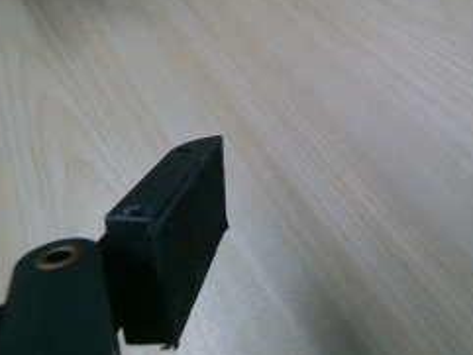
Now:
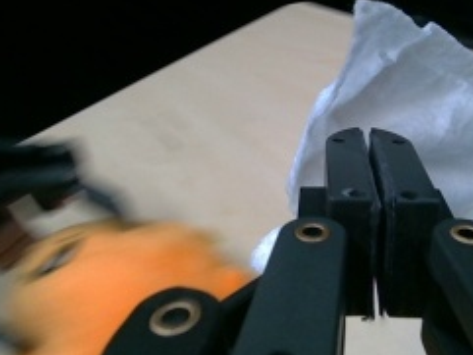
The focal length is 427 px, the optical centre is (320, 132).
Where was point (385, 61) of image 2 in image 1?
out of view
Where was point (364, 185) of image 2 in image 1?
on the gripper
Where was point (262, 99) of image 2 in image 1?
out of view
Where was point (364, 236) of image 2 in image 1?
on the gripper
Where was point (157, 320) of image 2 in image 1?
on the gripper
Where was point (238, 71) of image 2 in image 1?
out of view
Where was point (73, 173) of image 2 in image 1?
out of view
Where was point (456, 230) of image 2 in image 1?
on the gripper
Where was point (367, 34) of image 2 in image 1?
out of view
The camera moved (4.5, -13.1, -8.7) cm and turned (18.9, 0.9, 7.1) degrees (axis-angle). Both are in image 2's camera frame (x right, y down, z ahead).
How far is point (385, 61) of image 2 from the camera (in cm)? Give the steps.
In image 1: out of view, so can't triangulate
Depth by eye ~ 12.5 cm
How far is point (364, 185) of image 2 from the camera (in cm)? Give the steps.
In image 1: it moves with the camera, so can't triangulate
Depth by eye ~ 8.1 cm
